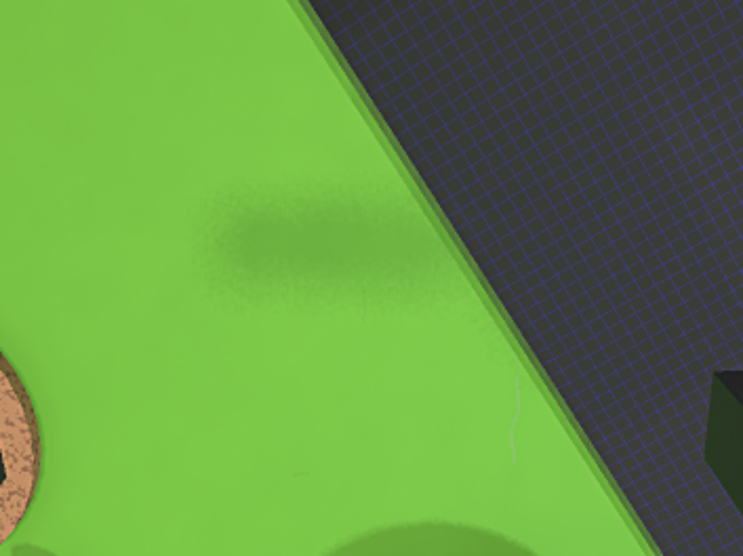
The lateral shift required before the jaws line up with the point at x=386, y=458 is 0.2 in to the right.
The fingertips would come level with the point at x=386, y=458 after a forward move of 3.1 in.
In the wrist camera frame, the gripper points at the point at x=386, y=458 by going down.
